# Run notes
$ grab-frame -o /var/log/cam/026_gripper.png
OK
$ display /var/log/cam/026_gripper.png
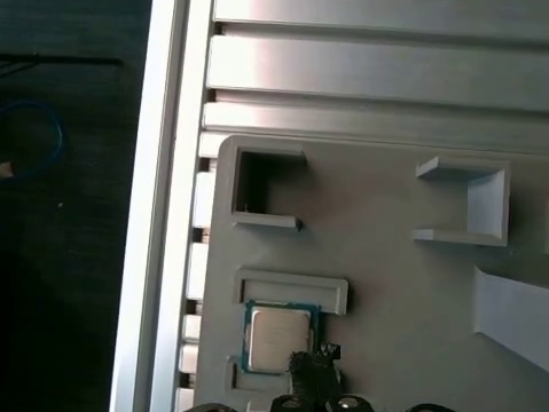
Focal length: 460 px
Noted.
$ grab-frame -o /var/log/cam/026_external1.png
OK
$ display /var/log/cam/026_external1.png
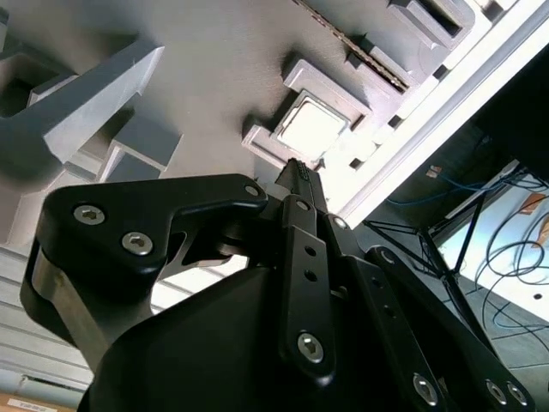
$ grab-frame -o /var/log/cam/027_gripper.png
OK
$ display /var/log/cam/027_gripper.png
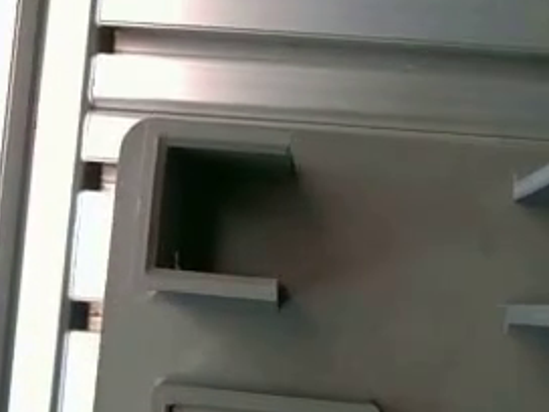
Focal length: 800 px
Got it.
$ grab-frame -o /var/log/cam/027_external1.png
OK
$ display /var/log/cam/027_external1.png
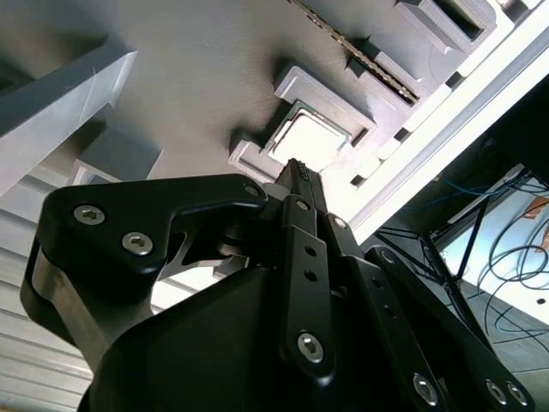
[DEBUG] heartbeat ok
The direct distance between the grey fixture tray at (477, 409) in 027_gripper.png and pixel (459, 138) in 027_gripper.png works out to 2.9 inches.
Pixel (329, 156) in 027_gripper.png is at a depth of 8.7 inches.
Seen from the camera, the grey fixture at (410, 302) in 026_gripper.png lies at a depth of 9.3 inches.
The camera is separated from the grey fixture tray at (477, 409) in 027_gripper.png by 8.3 inches.
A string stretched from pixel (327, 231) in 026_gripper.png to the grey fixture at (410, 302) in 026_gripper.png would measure 2.2 inches.
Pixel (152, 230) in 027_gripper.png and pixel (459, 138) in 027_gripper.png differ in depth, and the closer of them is pixel (152, 230) in 027_gripper.png.
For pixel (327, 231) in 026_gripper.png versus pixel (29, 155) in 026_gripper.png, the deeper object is pixel (29, 155) in 026_gripper.png.
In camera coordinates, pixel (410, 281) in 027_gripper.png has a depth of 8.5 inches.
